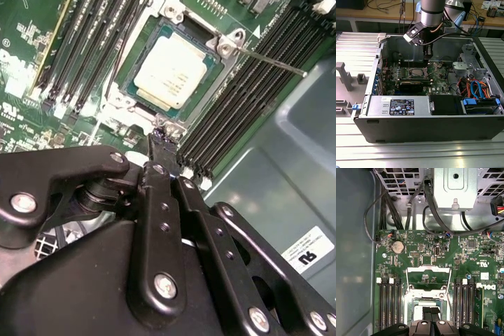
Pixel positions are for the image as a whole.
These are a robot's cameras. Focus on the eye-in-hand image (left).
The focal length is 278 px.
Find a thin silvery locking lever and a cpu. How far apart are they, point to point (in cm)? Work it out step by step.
Thin silvery locking lever: pixel (270, 60), depth ≈ 15.9 cm
Cpu: pixel (176, 70), depth ≈ 19.8 cm
Gap in the image plane ≈ 4.9 cm
Depth gap = 19.8 - 15.9 = 3.9 cm
Distance = √(gap in the image plane² + depth gap²) = √(4.9² + 3.9²) = 6.3 cm
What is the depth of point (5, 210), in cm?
6.4
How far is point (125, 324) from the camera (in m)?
0.058
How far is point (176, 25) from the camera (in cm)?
18.7
